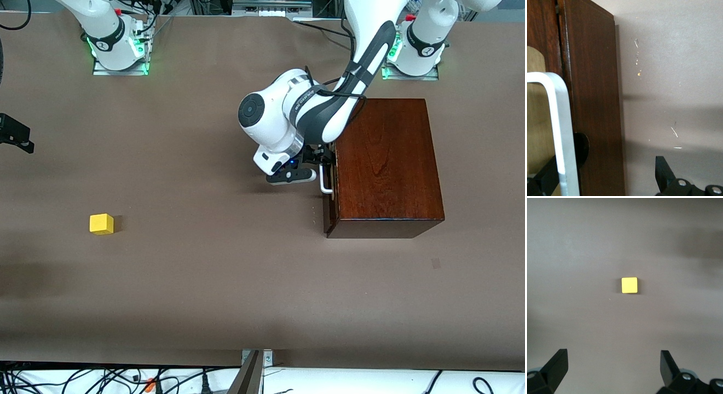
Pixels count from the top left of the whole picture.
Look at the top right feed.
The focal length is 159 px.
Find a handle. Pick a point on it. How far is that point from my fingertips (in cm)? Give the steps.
Where the fingertips would meet: at (609, 159), depth ≈ 16.4 cm
Handle: at (561, 134), depth ≈ 11.5 cm
Ahead = object depth - fingertip depth = 11.5 - 16.4 = -4.9 cm
Right of the fingertips ≈ -3.2 cm
Down from the fingertips ≈ -3.6 cm
Straight-line distance = √(ahead² + right² + down²) = √((-4.9)² + (-3.2)² + (-3.6)²) = 6.9 cm
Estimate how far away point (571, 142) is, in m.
0.12
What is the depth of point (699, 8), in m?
0.19
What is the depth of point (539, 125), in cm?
13.3
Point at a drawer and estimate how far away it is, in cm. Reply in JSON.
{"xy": [528, 81], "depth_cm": 12.0}
